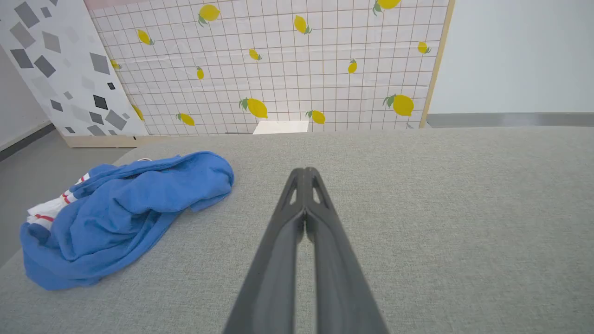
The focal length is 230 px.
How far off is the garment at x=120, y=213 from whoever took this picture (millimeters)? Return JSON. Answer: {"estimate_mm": 223}
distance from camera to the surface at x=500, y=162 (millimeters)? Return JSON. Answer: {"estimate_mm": 318}
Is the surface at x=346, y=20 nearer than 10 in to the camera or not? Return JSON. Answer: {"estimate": false}
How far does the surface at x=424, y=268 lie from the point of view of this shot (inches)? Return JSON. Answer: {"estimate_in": 8.1}
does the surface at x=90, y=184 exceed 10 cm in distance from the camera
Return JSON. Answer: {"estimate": true}
